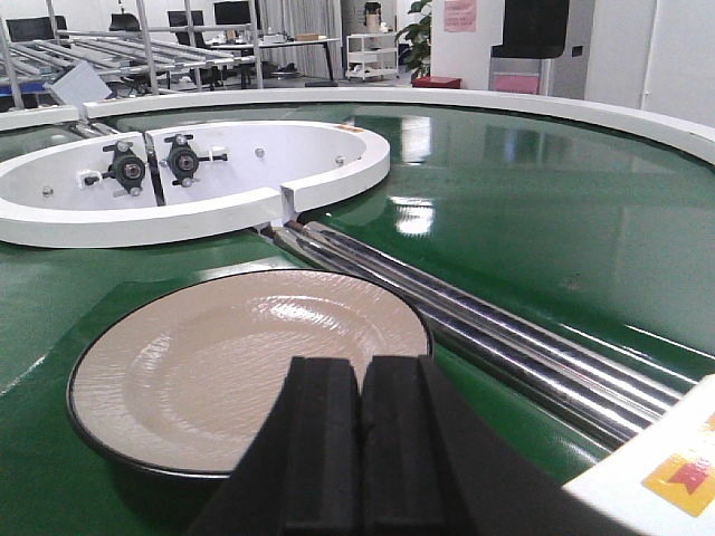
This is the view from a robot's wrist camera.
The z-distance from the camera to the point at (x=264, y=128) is 111.0cm.
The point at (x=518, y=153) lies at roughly 96.0cm from the camera.
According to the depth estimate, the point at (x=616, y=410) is 35.0cm from the camera.
